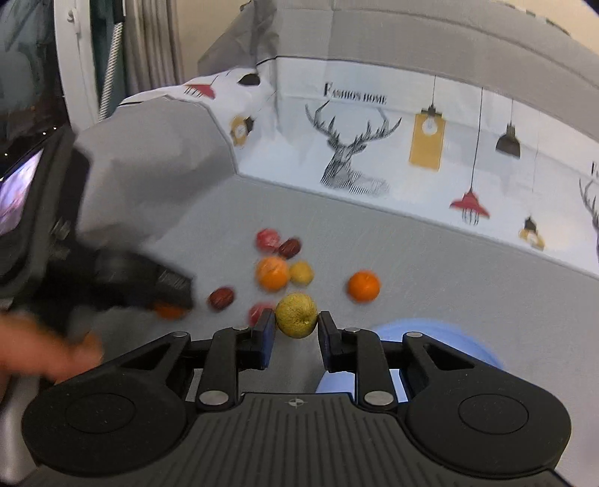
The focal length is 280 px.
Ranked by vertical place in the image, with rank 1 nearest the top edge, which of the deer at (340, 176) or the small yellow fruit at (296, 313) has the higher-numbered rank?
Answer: the small yellow fruit
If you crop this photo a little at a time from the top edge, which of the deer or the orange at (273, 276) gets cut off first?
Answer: the deer
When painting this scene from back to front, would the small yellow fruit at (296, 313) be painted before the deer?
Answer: no
